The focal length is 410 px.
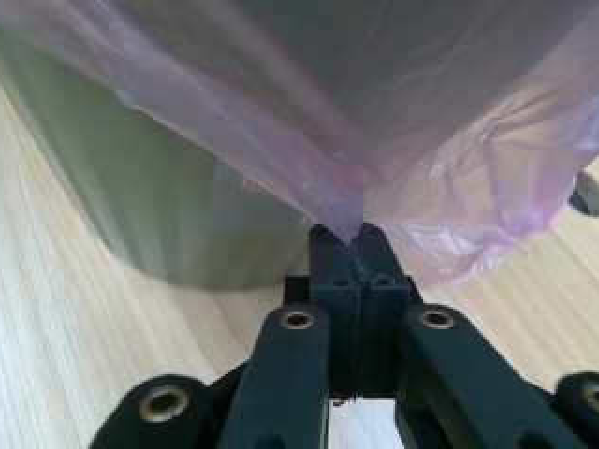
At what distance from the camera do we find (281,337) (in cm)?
6.6

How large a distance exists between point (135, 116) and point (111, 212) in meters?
0.06

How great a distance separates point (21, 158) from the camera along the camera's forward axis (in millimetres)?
208

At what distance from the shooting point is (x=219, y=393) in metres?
0.06

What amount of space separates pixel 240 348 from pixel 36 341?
8.4 centimetres

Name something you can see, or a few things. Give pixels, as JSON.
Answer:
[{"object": "hem", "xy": [350, 227]}]

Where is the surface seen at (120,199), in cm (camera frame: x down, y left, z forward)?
(-0.9, 6.1, 14.0)

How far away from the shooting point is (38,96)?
10.7 centimetres

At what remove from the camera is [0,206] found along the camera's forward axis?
19.4 cm

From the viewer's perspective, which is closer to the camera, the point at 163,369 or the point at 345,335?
the point at 345,335

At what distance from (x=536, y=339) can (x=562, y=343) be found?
0.02 meters

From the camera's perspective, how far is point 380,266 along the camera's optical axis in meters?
0.09

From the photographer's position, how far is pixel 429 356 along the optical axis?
0.200 feet

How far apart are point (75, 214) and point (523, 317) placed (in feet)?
0.82

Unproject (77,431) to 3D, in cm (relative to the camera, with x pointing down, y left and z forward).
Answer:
(8.0, 8.5, 15.8)

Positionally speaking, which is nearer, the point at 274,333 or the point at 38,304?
the point at 274,333

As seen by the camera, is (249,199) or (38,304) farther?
(38,304)

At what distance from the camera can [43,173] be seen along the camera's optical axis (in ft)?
0.68
